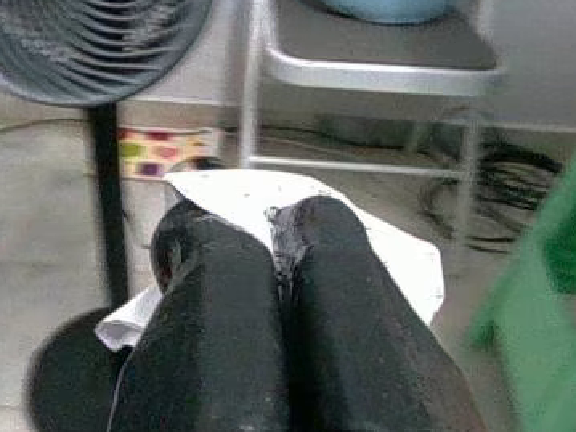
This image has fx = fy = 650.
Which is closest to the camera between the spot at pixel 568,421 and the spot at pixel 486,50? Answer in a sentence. Depth-wise, of the spot at pixel 568,421 and the spot at pixel 486,50, the nearer is the spot at pixel 568,421.
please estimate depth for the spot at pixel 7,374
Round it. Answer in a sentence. From the lens, the spot at pixel 7,374 is about 93 cm away.
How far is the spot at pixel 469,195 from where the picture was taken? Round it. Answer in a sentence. The depth of the spot at pixel 469,195 is 118 cm.
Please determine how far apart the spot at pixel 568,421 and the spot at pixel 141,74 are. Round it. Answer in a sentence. The spot at pixel 141,74 lies at a distance from the spot at pixel 568,421 of about 63 cm.
